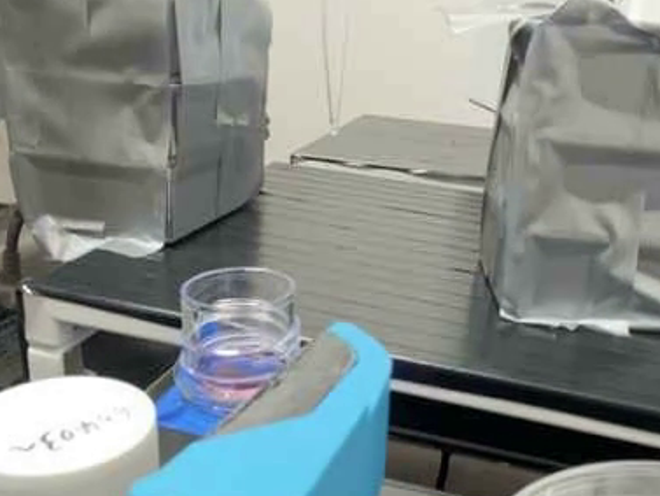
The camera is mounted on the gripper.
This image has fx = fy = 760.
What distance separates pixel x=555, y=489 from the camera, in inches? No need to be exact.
6 in

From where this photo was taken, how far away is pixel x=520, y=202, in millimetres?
285 mm

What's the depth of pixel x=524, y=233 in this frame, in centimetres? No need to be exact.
29 cm

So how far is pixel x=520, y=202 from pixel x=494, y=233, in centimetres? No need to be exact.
4 cm

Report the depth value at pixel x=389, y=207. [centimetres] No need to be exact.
44 cm

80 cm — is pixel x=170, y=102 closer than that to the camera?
Yes

